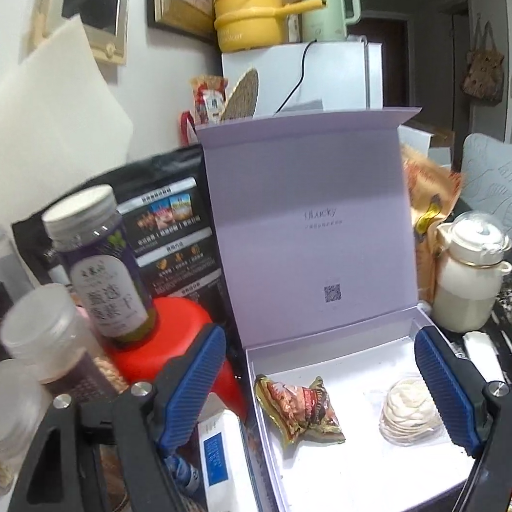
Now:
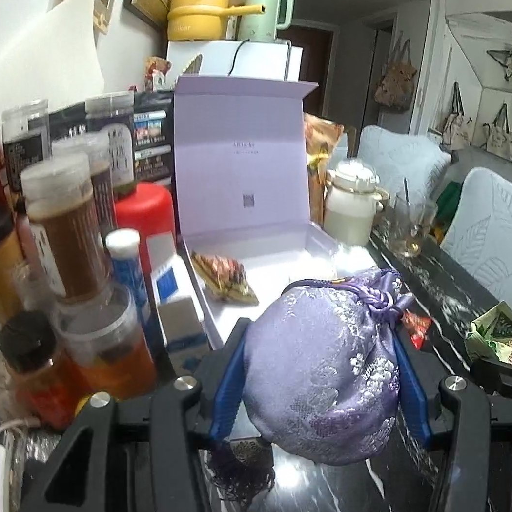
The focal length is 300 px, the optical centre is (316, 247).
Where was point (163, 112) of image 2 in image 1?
[191, 181]
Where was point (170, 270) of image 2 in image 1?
[218, 434]
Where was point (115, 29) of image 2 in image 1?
[142, 53]
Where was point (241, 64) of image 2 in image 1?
[311, 71]
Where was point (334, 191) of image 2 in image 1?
[450, 263]
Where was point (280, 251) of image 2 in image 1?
[378, 345]
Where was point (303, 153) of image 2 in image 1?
[406, 212]
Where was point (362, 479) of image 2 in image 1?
out of view
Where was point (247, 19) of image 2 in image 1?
[308, 16]
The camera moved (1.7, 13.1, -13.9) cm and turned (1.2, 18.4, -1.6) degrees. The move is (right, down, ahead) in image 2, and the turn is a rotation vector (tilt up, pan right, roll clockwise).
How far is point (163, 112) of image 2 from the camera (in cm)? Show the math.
In image 1: (191, 181)
Lens distortion: too large to triangulate
Depth ≈ 36.9 cm
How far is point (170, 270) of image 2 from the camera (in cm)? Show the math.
In image 1: (218, 434)
Lens distortion: too large to triangulate
Depth ≈ 30.0 cm
